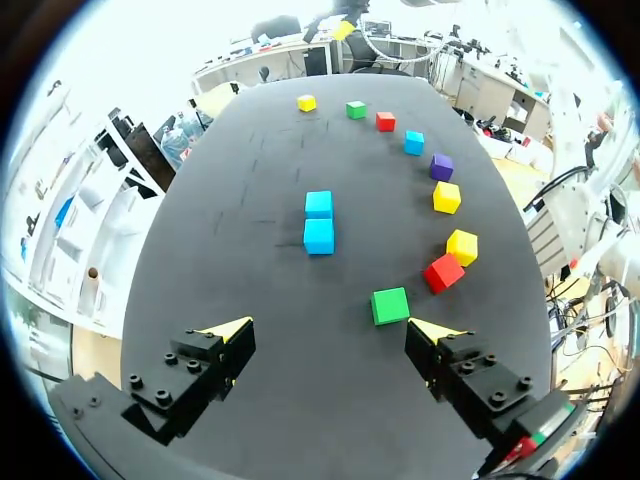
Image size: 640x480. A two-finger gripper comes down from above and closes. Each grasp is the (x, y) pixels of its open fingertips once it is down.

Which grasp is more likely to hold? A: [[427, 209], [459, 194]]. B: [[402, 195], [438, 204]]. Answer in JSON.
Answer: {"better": "A", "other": "finger_hits_object"}

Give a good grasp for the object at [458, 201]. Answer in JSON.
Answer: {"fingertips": [[426, 197], [460, 205]]}

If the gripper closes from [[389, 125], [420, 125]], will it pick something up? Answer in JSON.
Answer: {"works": false, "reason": "finger_hits_object"}

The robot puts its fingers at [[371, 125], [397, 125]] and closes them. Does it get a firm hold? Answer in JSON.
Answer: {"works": true}

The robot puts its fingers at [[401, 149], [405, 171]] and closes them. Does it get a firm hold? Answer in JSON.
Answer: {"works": false, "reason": "finger_hits_object"}

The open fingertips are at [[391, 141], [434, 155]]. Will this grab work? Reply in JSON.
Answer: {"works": true}

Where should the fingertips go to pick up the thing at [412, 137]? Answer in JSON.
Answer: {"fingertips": [[397, 144], [426, 150]]}

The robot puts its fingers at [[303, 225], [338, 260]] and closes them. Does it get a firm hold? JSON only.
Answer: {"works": true}

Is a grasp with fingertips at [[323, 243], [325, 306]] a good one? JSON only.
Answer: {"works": false, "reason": "finger_hits_object"}

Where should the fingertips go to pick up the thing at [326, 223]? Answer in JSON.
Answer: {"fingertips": [[298, 242], [343, 240]]}

